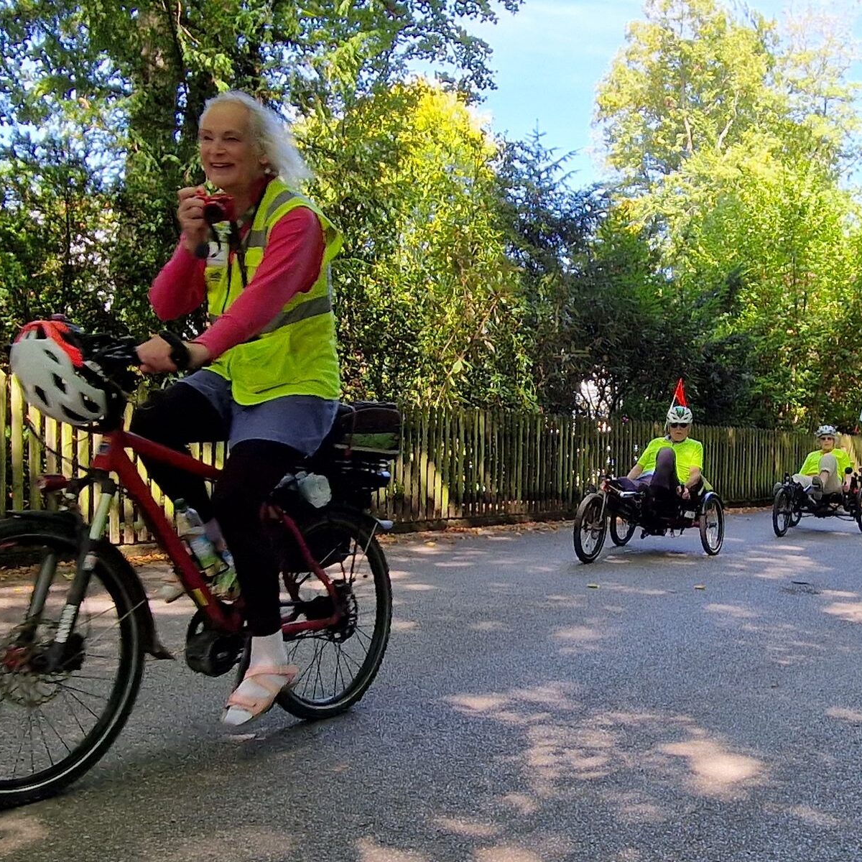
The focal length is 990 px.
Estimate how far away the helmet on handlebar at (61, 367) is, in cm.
266.0
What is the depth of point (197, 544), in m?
3.24
